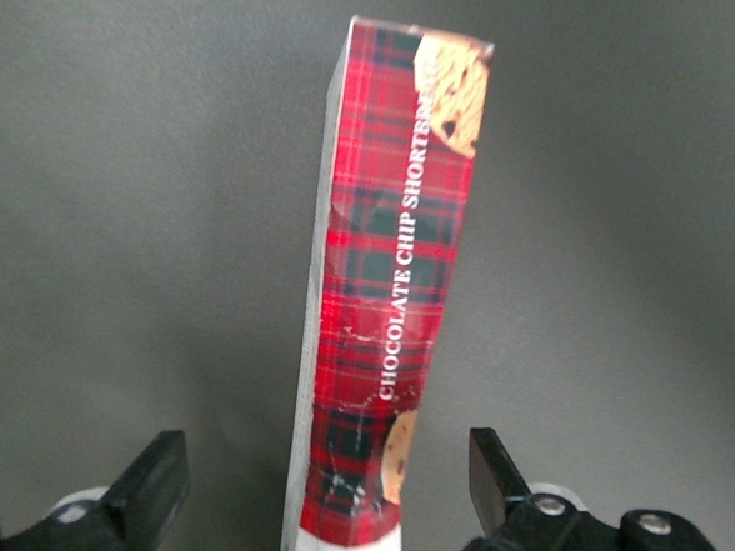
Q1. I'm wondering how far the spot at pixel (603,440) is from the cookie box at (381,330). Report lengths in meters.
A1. 0.192 meters

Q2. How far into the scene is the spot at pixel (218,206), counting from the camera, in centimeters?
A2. 20.2 centimeters

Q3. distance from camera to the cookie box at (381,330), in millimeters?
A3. 131 millimeters

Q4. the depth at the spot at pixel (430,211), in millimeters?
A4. 131 millimeters

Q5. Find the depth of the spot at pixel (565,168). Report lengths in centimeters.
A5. 23.2 centimeters

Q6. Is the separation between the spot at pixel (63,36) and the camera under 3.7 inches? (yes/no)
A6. no

